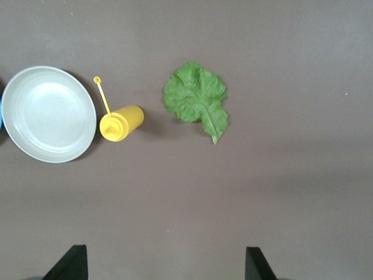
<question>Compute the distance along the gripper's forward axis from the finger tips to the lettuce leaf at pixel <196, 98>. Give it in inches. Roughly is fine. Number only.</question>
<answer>16</answer>
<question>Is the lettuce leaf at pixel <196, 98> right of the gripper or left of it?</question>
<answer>right</answer>
